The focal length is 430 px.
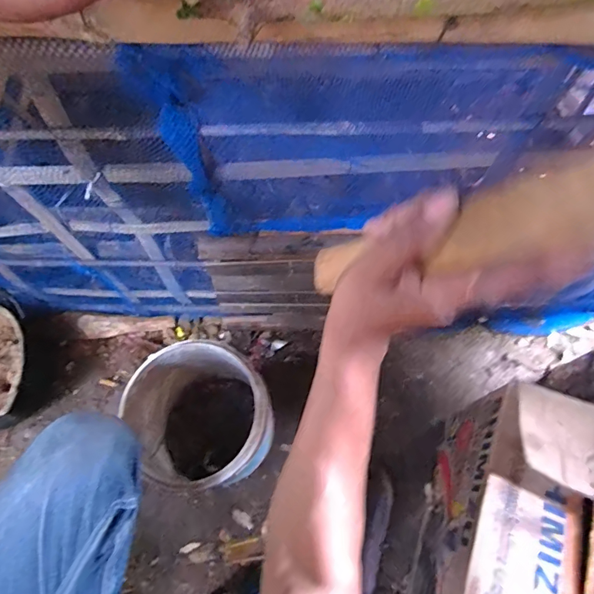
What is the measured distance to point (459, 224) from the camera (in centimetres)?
21.9

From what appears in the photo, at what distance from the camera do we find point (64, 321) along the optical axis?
0.769m

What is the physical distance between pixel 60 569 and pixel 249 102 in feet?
1.427

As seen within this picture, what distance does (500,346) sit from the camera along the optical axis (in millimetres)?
760

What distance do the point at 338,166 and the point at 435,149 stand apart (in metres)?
0.096

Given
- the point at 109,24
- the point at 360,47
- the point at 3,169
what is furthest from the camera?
the point at 3,169

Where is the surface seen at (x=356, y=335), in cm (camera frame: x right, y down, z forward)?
(3.9, 2.5, 27.9)

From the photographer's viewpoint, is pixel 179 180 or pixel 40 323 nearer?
pixel 179 180

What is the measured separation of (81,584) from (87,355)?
45.0 centimetres

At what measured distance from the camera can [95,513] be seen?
404mm

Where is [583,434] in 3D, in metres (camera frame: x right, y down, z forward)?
(0.305, 0.146, 0.458)

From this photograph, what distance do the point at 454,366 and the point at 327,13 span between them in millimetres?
639

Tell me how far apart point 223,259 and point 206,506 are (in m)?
0.395

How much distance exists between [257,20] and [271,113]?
0.140m

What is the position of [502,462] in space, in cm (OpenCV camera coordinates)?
(21.9, 17.6, 45.8)

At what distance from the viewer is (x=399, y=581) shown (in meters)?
0.620

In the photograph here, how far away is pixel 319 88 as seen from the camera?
335 mm

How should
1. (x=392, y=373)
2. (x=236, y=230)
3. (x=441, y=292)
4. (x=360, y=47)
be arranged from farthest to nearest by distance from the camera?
(x=392, y=373)
(x=236, y=230)
(x=360, y=47)
(x=441, y=292)

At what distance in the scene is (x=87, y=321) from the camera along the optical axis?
771mm

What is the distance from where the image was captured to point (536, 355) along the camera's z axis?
0.755m

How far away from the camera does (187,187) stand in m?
0.456

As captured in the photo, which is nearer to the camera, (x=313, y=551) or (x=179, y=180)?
(x=313, y=551)

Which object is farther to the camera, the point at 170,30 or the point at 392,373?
the point at 392,373
